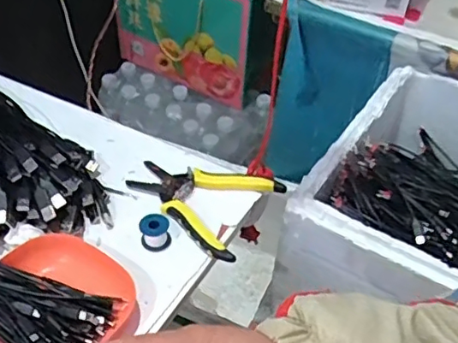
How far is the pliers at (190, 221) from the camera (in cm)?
61.7
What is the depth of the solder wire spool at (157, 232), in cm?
57.9
